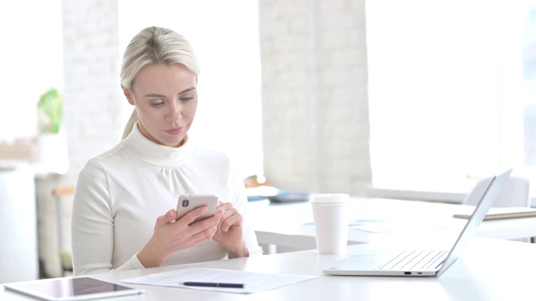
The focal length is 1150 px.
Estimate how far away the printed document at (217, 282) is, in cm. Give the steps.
Opposite edges: (121, 281), (314, 277)
True size ≈ 31.3 cm
Size in pixels = √((314 − 121)² + (281 − 277)²) = 193 px
Distance from the camera = focal length × true size ÷ size in pixels = 1150 × 31.3 ÷ 193 = 186.5 cm
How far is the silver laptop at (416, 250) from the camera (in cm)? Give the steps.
Opposite edges: (323, 271), (509, 177)
True size ≈ 34.6 cm
Size in pixels = √((509 − 323)² + (271 − 177)²) = 208 px
Distance from the camera = focal length × true size ÷ size in pixels = 1150 × 34.6 ÷ 208 = 191.3 cm
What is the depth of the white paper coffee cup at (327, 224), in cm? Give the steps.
Opposite edges: (329, 193), (329, 254)
True size ≈ 11.4 cm
Size in pixels = 254 − 193 = 61 px
Distance from the camera = focal length × true size ÷ size in pixels = 1150 × 11.4 ÷ 61 = 214.9 cm
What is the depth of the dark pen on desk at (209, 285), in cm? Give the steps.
Opposite edges: (182, 283), (244, 286)
True size ≈ 9.6 cm
Size in pixels = √((244 − 182)² + (286 − 283)²) = 62 px
Distance from the camera = focal length × true size ÷ size in pixels = 1150 × 9.6 ÷ 62 = 178.1 cm
